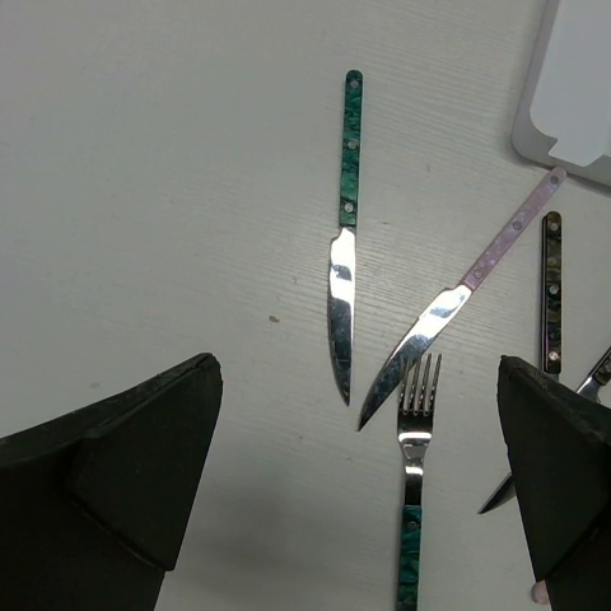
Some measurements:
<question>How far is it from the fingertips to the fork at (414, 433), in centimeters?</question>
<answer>19.4 centimeters.</answer>
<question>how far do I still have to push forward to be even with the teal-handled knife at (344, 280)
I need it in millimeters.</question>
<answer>149 millimeters.</answer>
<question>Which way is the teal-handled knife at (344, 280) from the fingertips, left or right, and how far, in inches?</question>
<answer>Left 0.6 inches.</answer>
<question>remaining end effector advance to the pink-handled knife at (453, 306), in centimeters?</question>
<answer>14.0 centimeters.</answer>
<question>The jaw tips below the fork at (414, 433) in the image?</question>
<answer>Nope.</answer>
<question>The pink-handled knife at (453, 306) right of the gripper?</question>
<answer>Yep.</answer>
